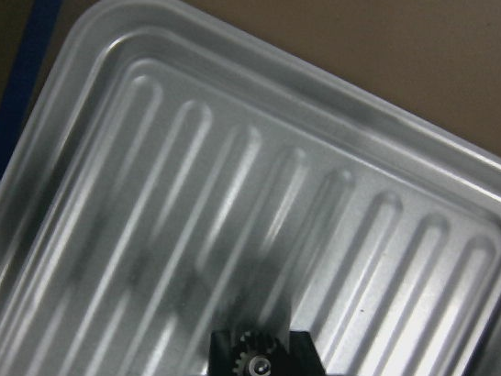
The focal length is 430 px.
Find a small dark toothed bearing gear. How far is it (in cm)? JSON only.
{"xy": [260, 370], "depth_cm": 14.2}
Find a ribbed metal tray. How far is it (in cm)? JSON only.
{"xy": [199, 184], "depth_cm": 15.9}
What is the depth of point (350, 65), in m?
0.162
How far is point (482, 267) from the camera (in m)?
0.162
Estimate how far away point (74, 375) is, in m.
0.160
